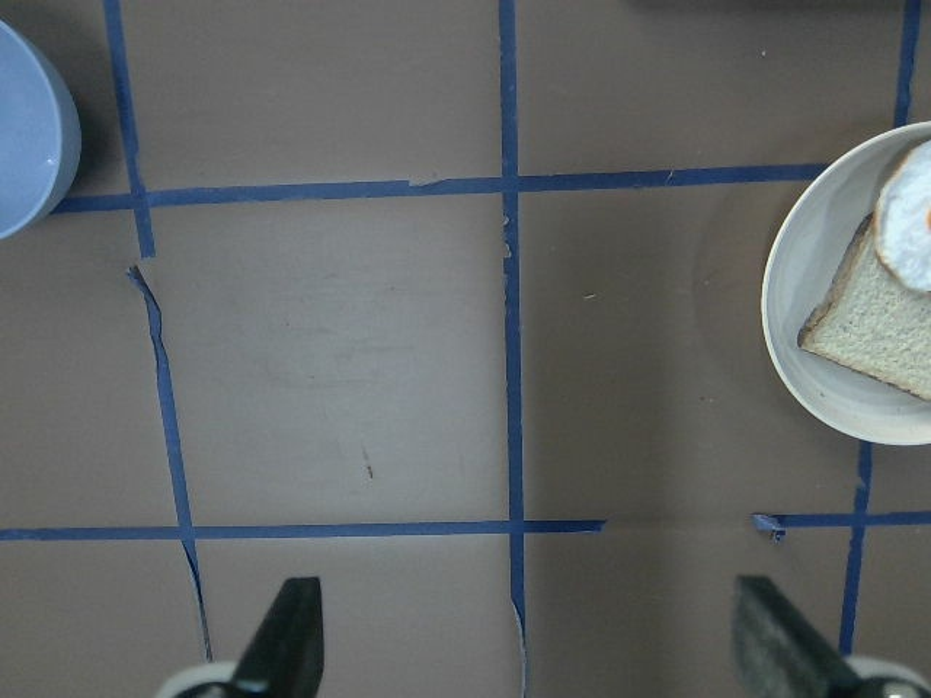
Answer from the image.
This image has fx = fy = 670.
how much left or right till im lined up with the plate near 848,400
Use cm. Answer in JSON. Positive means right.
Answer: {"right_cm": 23.6}
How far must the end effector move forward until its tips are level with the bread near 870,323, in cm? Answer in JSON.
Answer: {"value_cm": 27.0}
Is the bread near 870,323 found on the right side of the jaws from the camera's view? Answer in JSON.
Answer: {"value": true}
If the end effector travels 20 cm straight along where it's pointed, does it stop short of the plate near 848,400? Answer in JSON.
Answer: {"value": true}
